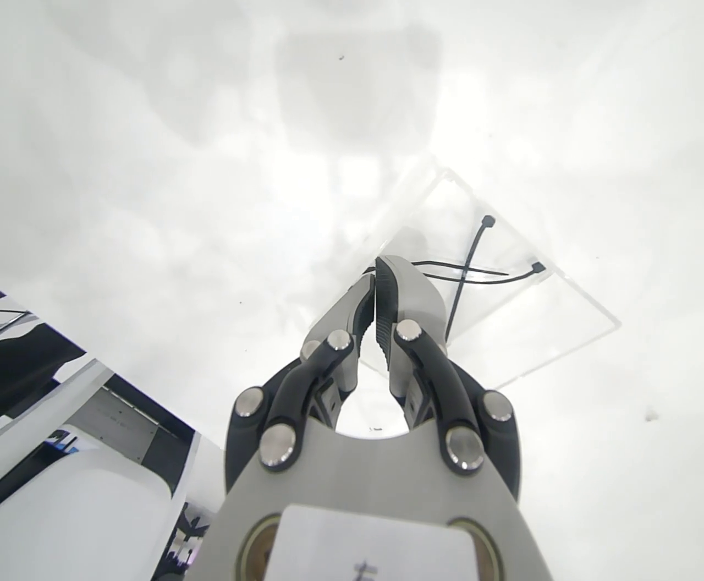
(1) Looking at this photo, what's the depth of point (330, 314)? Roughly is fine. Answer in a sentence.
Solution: Looking through the camera, point (330, 314) is about 0.10 m away.
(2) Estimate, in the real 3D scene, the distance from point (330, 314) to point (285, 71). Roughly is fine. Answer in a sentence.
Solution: The Euclidean distance from point (330, 314) to point (285, 71) measures 0.11 m.
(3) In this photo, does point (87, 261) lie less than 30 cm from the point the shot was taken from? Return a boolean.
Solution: True
